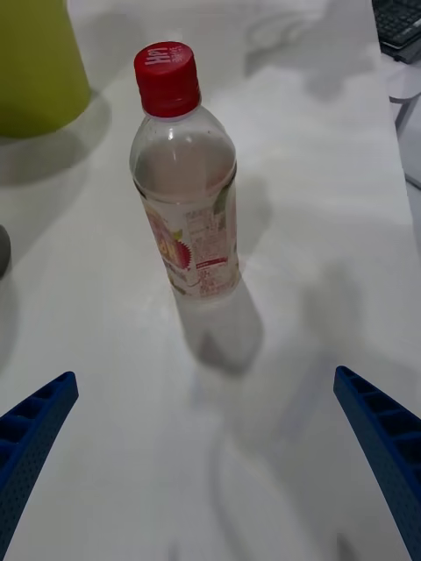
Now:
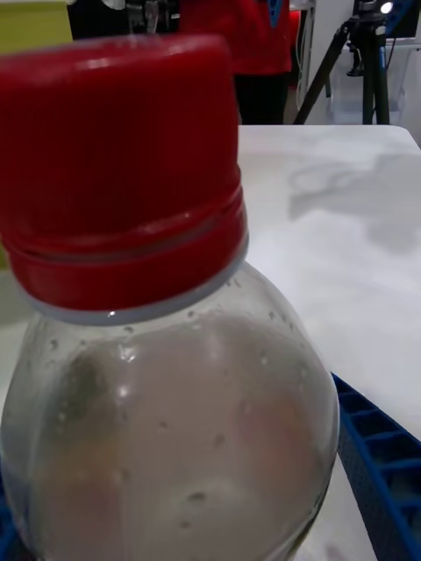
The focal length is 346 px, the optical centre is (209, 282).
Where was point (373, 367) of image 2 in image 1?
[294, 181]
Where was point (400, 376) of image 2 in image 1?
[309, 185]
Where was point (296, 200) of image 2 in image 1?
[252, 57]
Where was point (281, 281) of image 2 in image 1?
[238, 130]
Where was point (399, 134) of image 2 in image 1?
out of view
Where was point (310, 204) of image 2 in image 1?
[264, 61]
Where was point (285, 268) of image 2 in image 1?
[241, 120]
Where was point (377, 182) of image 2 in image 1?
[323, 34]
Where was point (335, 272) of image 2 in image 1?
[277, 120]
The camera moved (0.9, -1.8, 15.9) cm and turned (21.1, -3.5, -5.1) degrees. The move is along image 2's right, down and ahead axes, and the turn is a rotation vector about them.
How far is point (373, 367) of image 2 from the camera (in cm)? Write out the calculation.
In image 1: (294, 181)
Lens distortion: small
With the camera's turn undone = (294, 181) rotated by (-21.1, 3.5, 5.1) degrees = (317, 319)
Disparity in x = 317 − 373 = -56 px
Pixels from centre = 317 − 209 = 108 px
Depth = (focal length × move right − pixels from centre × move ahead) / disparity = (346 × 0.9 − 108 × 15.9) / (-56) = (311.4 − 1717.2) / (-56) = -1405.8 / (-56) = 25.1 cm
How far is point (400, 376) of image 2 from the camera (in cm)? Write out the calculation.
In image 1: (309, 185)
Lens distortion: small
With the camera's turn undone = (309, 185) rotated by (-21.1, 3.5, 5.1) degrees = (332, 324)
Disparity in x = 332 − 400 = -68 px
Pixels from centre = 332 − 209 = 123 px
Depth = (focal length × move right − pixels from centre × move ahead) / disparity = (346 × 0.9 − 123 × 15.9) / (-68) = (311.4 − 1955.7) / (-68) = -1644.3 / (-68) = 24.2 cm
